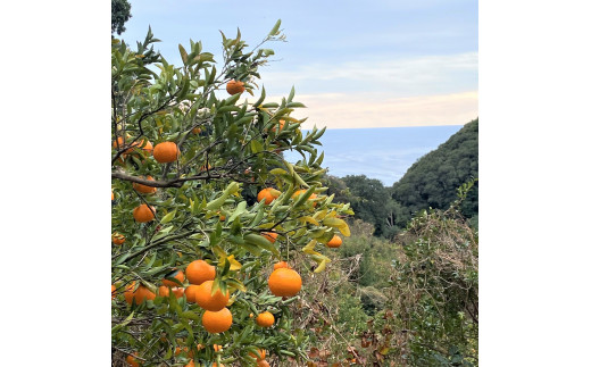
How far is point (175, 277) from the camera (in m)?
1.137
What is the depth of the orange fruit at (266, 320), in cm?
140.3
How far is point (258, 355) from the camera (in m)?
1.526
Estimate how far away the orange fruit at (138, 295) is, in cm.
116.5
